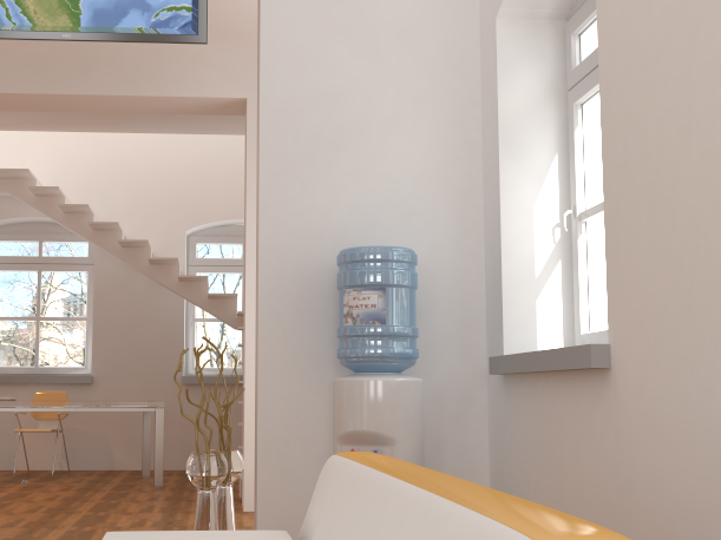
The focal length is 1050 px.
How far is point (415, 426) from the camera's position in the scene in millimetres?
4697

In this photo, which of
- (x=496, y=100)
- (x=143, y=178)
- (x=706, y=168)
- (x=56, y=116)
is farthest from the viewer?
(x=143, y=178)

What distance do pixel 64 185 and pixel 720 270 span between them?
952cm

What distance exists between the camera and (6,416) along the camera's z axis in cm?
1095

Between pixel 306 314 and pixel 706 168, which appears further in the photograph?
pixel 306 314

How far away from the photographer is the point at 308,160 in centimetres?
518

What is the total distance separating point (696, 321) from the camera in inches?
116

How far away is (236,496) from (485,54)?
453 centimetres

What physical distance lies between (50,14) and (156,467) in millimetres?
5186

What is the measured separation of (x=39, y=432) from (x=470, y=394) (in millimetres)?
6278

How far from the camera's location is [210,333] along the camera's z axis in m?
13.4

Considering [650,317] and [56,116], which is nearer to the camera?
[650,317]

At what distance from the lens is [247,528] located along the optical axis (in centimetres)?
641

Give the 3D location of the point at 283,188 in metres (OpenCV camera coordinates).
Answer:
(-0.38, -0.40, 5.15)

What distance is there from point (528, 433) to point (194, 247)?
777cm

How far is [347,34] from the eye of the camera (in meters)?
5.28

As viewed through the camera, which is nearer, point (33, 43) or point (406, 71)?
point (406, 71)

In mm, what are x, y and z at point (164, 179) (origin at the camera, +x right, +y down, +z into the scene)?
(-2173, -1001, 11472)

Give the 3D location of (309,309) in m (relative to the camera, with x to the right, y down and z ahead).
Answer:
(-0.25, 0.19, 5.10)

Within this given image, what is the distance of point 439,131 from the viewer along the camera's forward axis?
17.3ft

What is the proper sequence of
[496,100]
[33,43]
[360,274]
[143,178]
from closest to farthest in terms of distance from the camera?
[360,274]
[496,100]
[33,43]
[143,178]

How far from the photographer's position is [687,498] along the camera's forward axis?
3.01 m

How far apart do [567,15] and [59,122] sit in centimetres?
609
